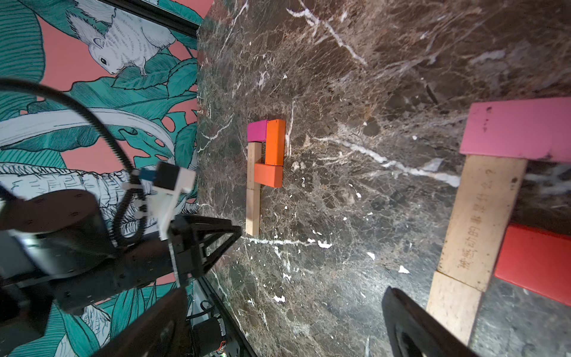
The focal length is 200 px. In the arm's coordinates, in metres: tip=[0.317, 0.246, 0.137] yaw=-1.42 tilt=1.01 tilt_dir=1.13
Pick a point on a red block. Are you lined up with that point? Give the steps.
Red block: at (518, 264)
Spot straight below the gripper: (400, 251)
Gap right in the image ≈ 0.066 m
Gap up in the image ≈ 0.011 m (measured in the arm's xy plane; from this camera angle, the point appears below the landing spot)
Image right, in the arm's axes = (cos(yaw), sin(yaw)) = (cos(-1.42), sin(-1.42)) = (0.150, -0.989)
Image up, in the arm's axes = (-sin(yaw), cos(yaw)) = (0.989, 0.150)
Move = gap right × image right + gap up × image up = 0.066 × (0.150, -0.989) + 0.011 × (0.989, 0.150) = (0.021, -0.064) m
Target = tip + move = (0.317, 0.246) + (0.021, -0.064) = (0.338, 0.182) m
Length of the move = √(0.021² + (-0.064)²) = 0.067 m
Lined up (within 0.02 m)? 0.067 ≥ 0.02, so no
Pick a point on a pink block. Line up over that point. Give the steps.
Pink block: at (514, 122)
Spot straight below the gripper: (400, 251)
Gap right in the image ≈ 0.066 m
Gap up in the image ≈ 0.083 m
Image right, in the arm's axes = (cos(yaw), sin(yaw)) = (cos(-1.42), sin(-1.42)) = (0.150, -0.989)
Image up, in the arm's axes = (-sin(yaw), cos(yaw)) = (0.989, 0.150)
Move = gap right × image right + gap up × image up = 0.066 × (0.150, -0.989) + 0.083 × (0.989, 0.150) = (0.092, -0.053) m
Target = tip + move = (0.317, 0.246) + (0.092, -0.053) = (0.409, 0.193) m
Length of the move = √(0.092² + (-0.053)²) = 0.106 m
Lined up to begin with (within 0.02 m)? 0.106 ≥ 0.02, so no
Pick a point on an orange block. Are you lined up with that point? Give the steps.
Orange block: at (276, 125)
Spot straight below the gripper: (400, 251)
Gap right in the image ≈ -0.152 m
Gap up in the image ≈ 0.131 m
Image right, in the arm's axes = (cos(yaw), sin(yaw)) = (cos(-1.42), sin(-1.42)) = (0.150, -0.989)
Image up, in the arm's axes = (-sin(yaw), cos(yaw)) = (0.989, 0.150)
Move = gap right × image right + gap up × image up = -0.152 × (0.150, -0.989) + 0.131 × (0.989, 0.150) = (0.107, 0.170) m
Target = tip + move = (0.317, 0.246) + (0.107, 0.170) = (0.424, 0.416) m
Length of the move = √(0.107² + 0.170²) = 0.201 m
Lined up (within 0.02 m)? 0.201 ≥ 0.02, so no
